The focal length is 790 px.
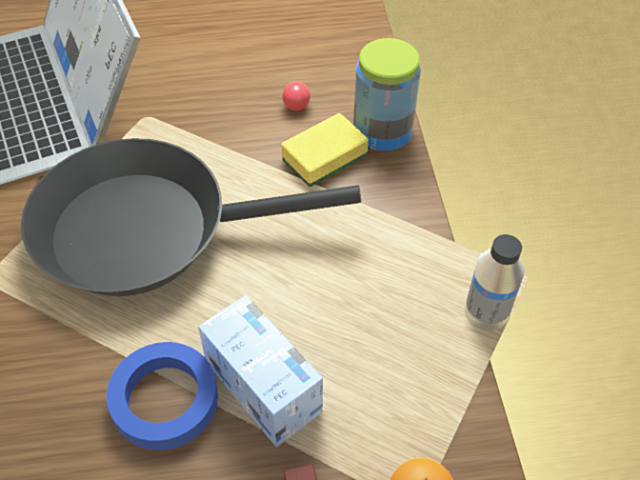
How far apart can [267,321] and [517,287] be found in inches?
10.52

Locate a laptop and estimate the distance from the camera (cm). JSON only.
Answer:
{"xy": [22, 97], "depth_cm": 111.3}

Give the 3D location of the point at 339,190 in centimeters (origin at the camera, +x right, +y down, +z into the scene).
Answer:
(2.3, -5.9, 92.9)

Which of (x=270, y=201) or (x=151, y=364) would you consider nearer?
(x=151, y=364)

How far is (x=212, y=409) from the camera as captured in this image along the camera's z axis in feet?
2.691

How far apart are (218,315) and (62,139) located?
16.06 inches

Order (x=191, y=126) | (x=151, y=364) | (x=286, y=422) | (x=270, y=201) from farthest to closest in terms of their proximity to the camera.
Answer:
(x=191, y=126) > (x=270, y=201) > (x=151, y=364) > (x=286, y=422)

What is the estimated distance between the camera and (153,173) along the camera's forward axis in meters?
1.031

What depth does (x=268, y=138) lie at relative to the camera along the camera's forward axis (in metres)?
1.083

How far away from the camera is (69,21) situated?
1.119m

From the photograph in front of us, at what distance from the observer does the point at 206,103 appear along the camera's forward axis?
112.6cm

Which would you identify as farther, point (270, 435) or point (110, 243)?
point (110, 243)

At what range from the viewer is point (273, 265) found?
3.117ft

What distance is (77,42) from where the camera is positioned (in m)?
1.091

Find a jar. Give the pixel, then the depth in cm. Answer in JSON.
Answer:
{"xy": [387, 92], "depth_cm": 98.0}

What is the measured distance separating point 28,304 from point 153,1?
0.589 metres

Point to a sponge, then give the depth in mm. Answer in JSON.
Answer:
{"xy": [325, 150], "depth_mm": 1024}

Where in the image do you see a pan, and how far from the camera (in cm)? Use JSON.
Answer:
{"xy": [137, 215], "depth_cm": 99.1}

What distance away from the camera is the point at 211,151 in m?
1.065

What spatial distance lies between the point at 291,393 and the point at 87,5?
0.626m

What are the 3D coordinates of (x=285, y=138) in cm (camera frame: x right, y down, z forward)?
(-4.8, -13.9, 108.3)
